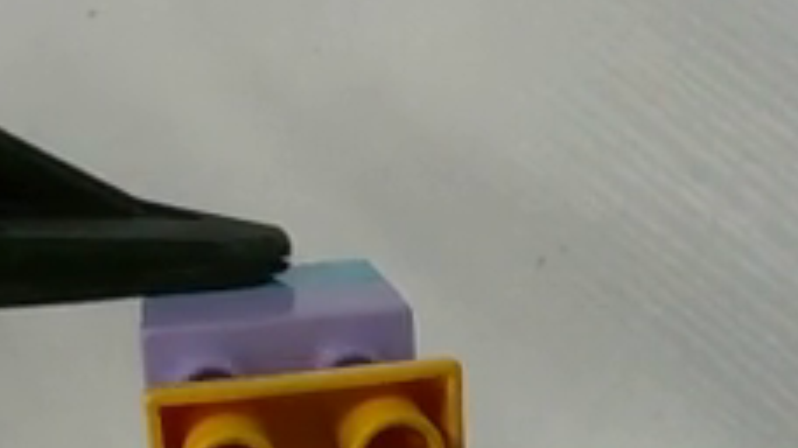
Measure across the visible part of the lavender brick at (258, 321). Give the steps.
Actual size ≈ 3.0 cm
Opposite edges: (142, 334), (406, 306)
Size in the image = √((406 − 142)² + (334 − 306)²) = 265 px
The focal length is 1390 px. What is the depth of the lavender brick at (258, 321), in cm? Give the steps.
Depth = focal length × actual size / size in the image = 1390 × 3.0 / 265 = 15.7 cm
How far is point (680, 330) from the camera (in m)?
0.347
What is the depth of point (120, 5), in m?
0.483
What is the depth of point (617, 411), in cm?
35.8
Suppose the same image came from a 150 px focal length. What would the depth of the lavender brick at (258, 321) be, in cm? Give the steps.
Depth = focal length × actual size / size in the image = 150 × 3.0 / 265 = 1.7 cm
